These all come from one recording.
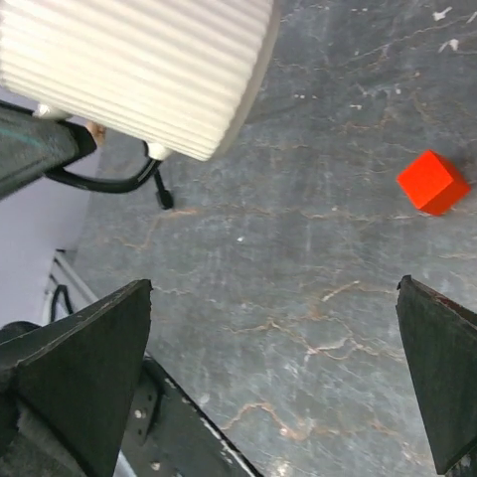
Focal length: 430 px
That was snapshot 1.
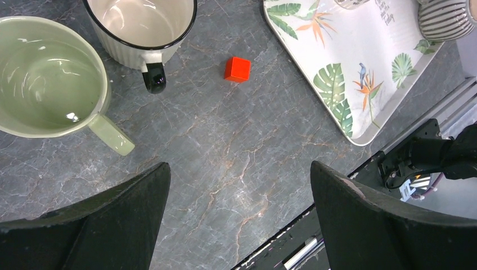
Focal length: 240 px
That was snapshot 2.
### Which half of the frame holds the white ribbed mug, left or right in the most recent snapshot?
right

